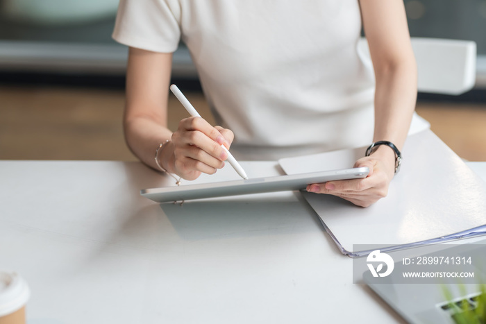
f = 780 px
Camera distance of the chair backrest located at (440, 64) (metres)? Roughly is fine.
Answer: 1.32 metres.
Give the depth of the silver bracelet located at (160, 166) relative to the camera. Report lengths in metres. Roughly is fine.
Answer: 0.97 metres.
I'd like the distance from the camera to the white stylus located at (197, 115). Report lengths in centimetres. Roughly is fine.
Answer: 87 centimetres.
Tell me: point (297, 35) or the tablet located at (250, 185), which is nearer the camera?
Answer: The tablet located at (250, 185).
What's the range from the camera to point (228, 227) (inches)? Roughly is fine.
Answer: 34 inches.
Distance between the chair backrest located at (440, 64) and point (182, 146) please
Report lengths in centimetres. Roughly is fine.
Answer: 62 centimetres.
